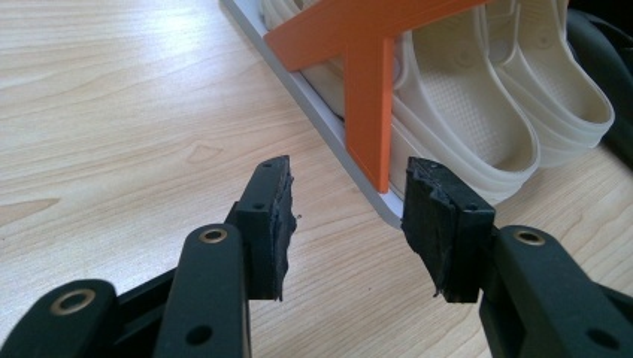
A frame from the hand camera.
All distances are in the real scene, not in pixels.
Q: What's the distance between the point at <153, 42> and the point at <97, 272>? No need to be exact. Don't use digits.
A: one hundred fifty-seven millimetres
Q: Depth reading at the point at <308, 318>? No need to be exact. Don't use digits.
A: one hundred sixty-four millimetres
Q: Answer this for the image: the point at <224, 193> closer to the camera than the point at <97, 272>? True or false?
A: false
